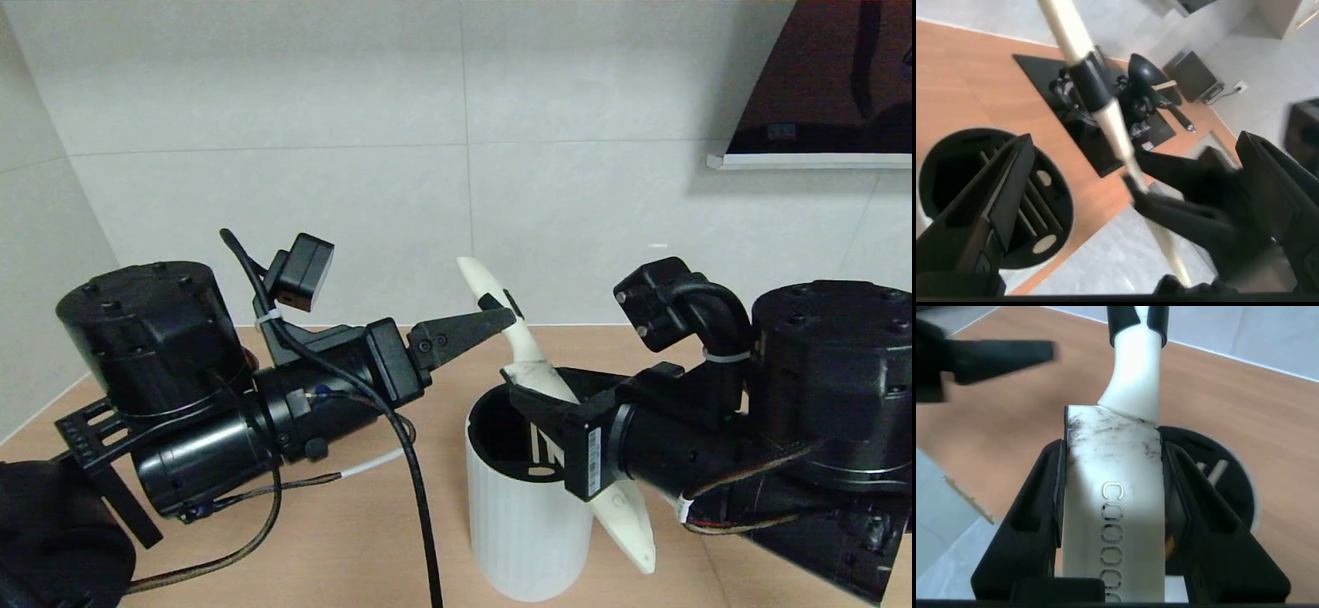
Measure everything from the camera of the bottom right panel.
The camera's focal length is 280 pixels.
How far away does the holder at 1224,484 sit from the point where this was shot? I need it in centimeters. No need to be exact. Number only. 24
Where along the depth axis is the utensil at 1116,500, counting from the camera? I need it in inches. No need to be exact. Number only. 5
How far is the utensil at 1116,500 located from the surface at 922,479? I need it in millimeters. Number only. 1118
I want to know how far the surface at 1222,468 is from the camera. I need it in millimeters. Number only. 252
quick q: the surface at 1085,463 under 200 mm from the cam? yep
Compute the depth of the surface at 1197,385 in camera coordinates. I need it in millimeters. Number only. 616
